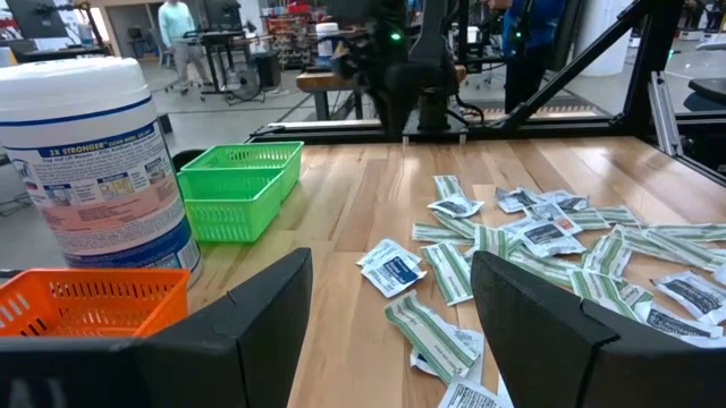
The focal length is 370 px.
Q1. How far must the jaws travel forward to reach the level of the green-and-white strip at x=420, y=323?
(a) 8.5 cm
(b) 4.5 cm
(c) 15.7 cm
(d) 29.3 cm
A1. c

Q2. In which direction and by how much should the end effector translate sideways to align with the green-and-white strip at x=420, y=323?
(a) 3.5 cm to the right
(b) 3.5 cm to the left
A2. a

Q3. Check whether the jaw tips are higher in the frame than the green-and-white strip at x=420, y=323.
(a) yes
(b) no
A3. a

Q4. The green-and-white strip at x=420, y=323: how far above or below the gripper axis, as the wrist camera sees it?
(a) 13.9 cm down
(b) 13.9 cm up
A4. a

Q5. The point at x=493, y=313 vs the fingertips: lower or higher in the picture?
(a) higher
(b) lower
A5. b

